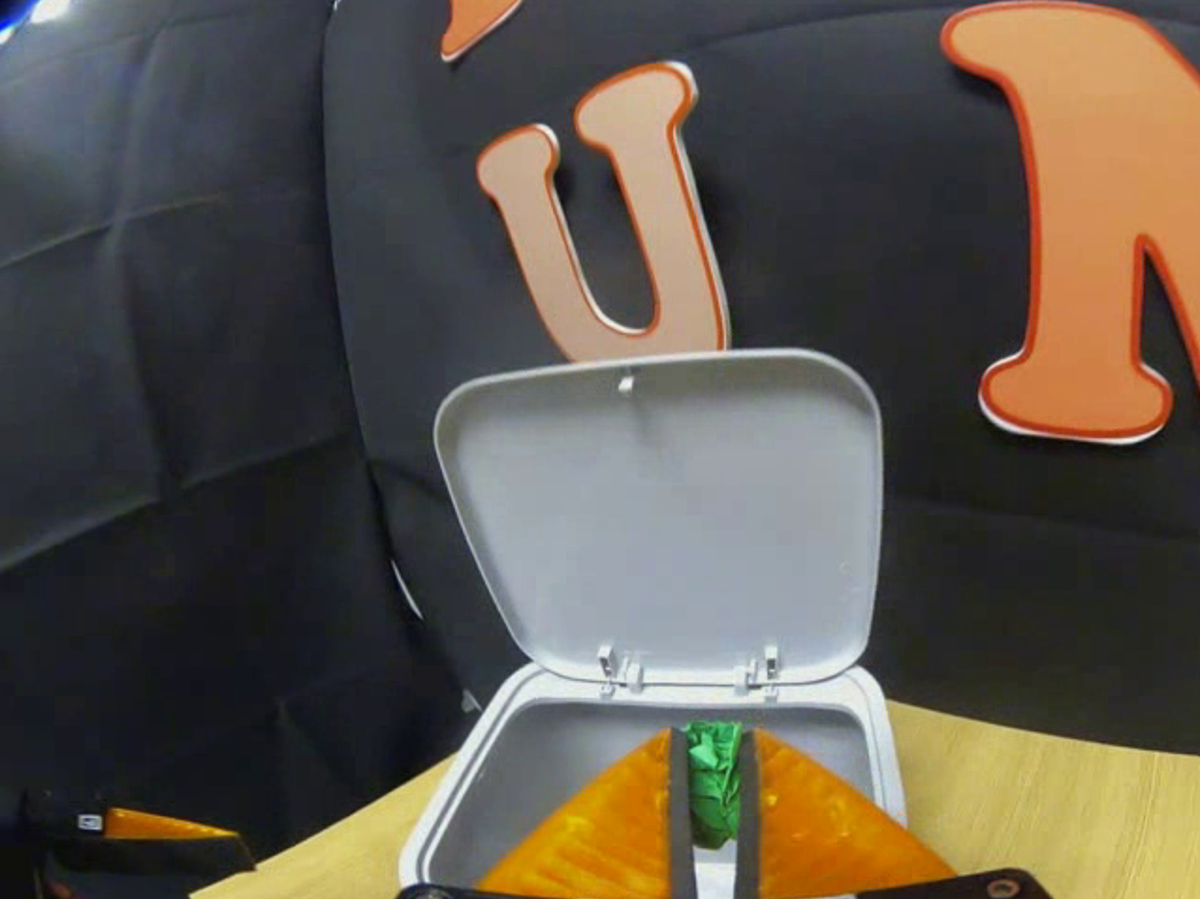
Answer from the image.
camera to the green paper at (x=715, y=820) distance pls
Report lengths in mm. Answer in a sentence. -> I'd estimate 113 millimeters.
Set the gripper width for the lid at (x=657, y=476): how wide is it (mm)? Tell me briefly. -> Around 175 millimeters, I'd say.
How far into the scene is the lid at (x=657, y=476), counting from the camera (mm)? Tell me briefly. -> Approximately 232 millimeters.
